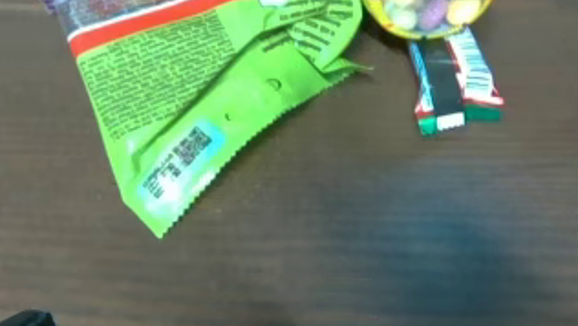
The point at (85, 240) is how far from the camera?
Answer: About 23.6 cm.
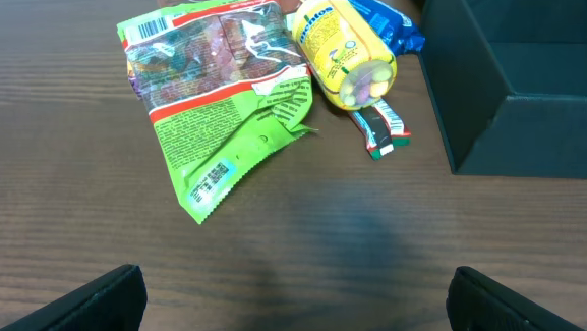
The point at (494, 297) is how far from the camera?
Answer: About 7.4 cm.
